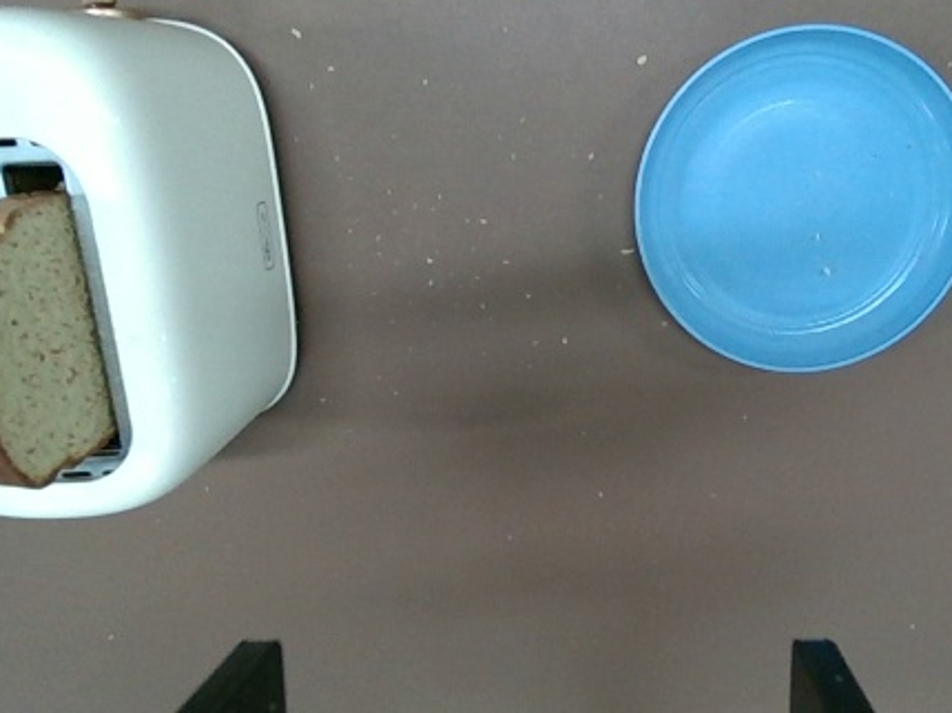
> Relative to the blue plate at 813,184, is the camera's pointing error a leftward one?
[A] no [B] yes
B
> To keep clear of the toaster, which way should the gripper head, left or right, from the camera's view?
[A] right [B] left
A
